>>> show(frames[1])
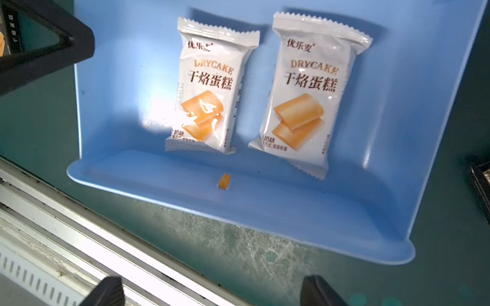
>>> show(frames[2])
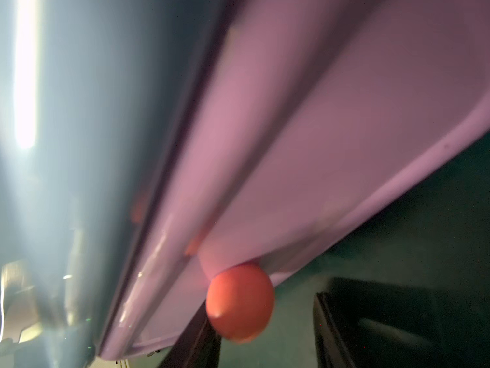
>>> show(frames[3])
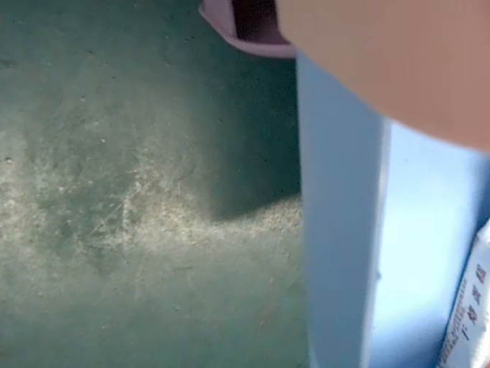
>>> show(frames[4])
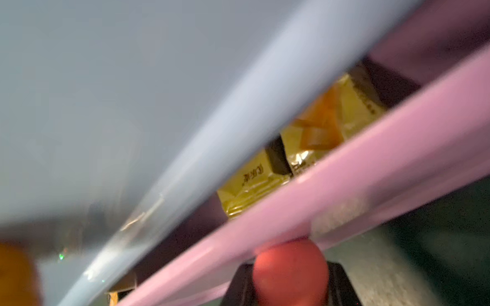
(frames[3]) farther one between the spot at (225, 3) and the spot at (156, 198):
the spot at (156, 198)
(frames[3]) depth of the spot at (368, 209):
6.7 centimeters
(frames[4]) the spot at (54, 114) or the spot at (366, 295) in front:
the spot at (54, 114)
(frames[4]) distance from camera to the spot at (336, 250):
12.7 centimeters
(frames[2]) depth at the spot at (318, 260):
10.0 centimeters
